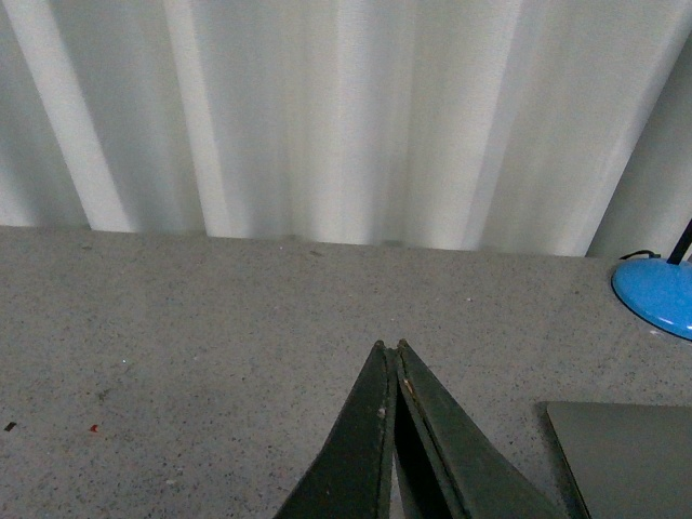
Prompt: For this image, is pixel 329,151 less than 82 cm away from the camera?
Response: Yes.

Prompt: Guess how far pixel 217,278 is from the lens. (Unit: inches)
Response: 19.0 in.

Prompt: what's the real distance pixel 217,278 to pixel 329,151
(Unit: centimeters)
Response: 18.8 cm.

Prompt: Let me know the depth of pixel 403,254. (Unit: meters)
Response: 0.544 m.

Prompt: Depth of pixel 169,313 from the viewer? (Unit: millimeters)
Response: 430 mm.

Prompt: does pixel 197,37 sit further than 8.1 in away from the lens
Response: Yes.

